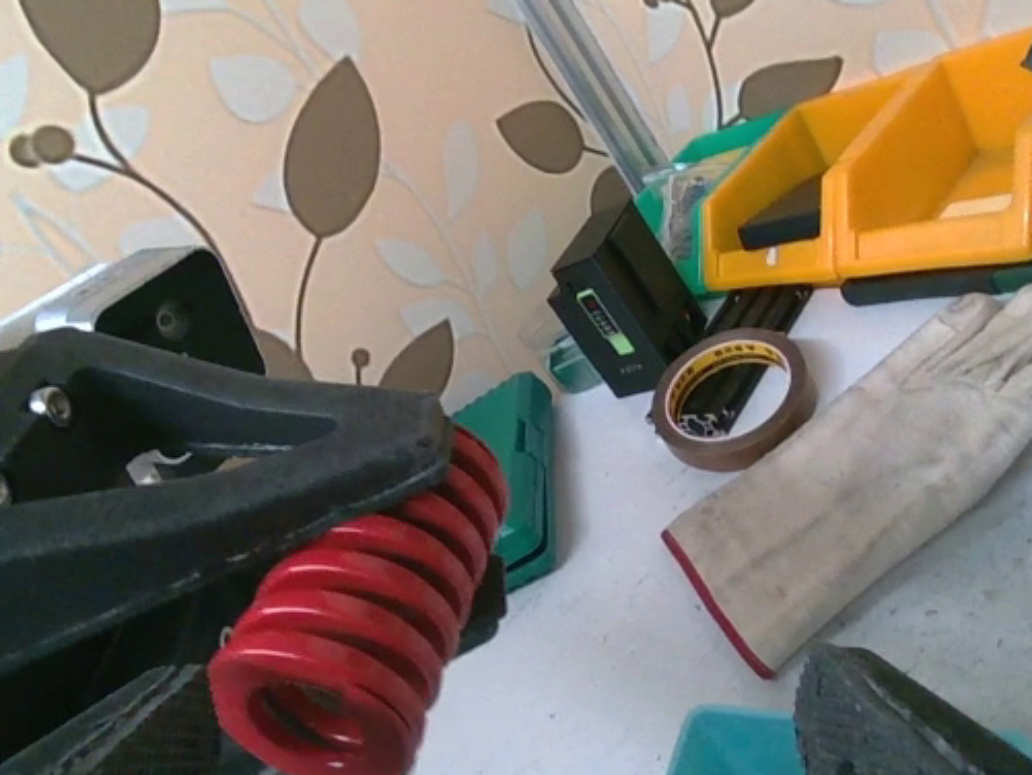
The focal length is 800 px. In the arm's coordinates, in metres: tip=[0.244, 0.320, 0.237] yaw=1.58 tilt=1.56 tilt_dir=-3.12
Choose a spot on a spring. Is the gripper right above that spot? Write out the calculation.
Spring: pixel (328, 670)
Going straight down, the gripper lands: below the picture
Offset right in the picture ~ -0.013 m
Offset up in the picture ~ -0.001 m
Picture right, in the arm's axes = (cos(yaw), sin(yaw)) = (cos(1.58), sin(1.58)) = (-0.009, 1.000)
Picture up, in the arm's axes = (-sin(yaw), cos(yaw)) = (-1.000, -0.009)
Move = offset right * picture right + offset up * picture up = -0.013 * (-0.009, 1.000) + (-0.001) * (-1.000, -0.009) = (0.001, -0.013) m
Goal = tip + move = (0.244, 0.320) + (0.001, -0.013) = (0.245, 0.307) m
Length of the move = sqrt(0.001**2 + (-0.013)**2) = 0.013 m
Lined up (within 0.02 m)? 0.013 < 0.02, so yes
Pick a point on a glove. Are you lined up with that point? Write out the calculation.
Glove: pixel (876, 475)
Going straight down, the gripper lands: below the picture
Offset right in the picture ~ 0.073 m
Offset up in the picture ~ 0.254 m
Picture right, in the arm's axes = (cos(yaw), sin(yaw)) = (cos(1.58), sin(1.58)) = (-0.009, 1.000)
Picture up, in the arm's axes = (-sin(yaw), cos(yaw)) = (-1.000, -0.009)
Move = offset right * picture right + offset up * picture up = 0.073 * (-0.009, 1.000) + 0.254 * (-1.000, -0.009) = (-0.255, 0.071) m
Goal = tip + move = (0.244, 0.320) + (-0.255, 0.071) = (-0.011, 0.391) m
Length of the move = sqrt((-0.255)**2 + 0.071**2) = 0.265 m
Lined up (within 0.02 m)? 0.265 >= 0.02, so no
